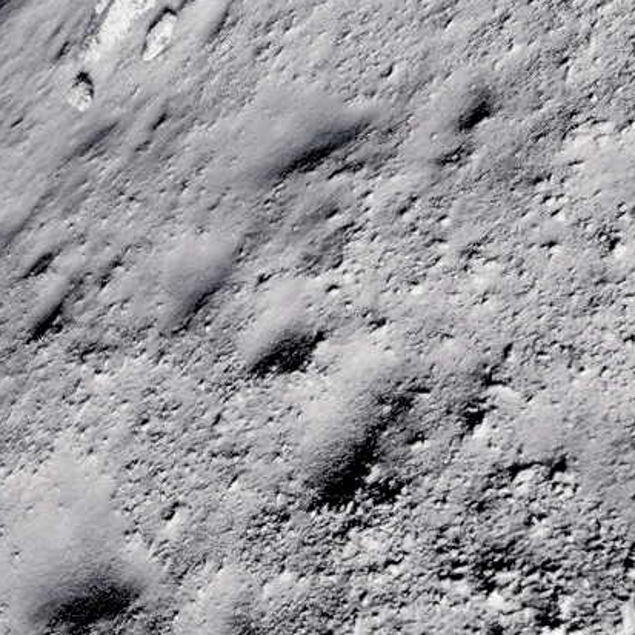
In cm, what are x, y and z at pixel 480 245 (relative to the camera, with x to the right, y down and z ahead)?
(112, -49, 333)

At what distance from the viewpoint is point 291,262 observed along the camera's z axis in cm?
410

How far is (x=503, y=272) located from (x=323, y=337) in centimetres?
133

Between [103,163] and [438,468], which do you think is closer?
[438,468]

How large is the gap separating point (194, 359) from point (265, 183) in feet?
5.84

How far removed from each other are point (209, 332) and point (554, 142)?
3.00m

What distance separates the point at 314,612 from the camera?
2.93 meters

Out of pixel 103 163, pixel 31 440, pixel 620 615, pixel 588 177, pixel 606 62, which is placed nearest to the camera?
pixel 620 615

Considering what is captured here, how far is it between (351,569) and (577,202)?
2.70 m

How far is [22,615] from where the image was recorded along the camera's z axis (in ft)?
13.2

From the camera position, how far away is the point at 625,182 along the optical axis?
3027 mm

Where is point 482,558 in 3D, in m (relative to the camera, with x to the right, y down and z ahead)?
(0.90, 1.31, 2.62)

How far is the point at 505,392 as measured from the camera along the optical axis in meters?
2.89

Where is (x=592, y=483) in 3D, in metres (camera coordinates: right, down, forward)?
(1.44, 0.87, 2.51)

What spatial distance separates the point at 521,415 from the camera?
280cm

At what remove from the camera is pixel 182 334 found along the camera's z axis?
4.39m

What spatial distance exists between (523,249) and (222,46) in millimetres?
4826

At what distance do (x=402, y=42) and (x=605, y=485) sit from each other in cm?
401

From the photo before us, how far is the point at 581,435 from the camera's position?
103 inches

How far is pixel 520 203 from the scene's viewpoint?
331 cm

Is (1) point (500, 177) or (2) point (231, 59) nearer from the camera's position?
(1) point (500, 177)

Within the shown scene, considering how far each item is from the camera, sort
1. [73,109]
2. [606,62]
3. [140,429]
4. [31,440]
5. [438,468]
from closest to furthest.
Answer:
[438,468], [606,62], [140,429], [31,440], [73,109]

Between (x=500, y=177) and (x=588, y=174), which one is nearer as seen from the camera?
(x=588, y=174)
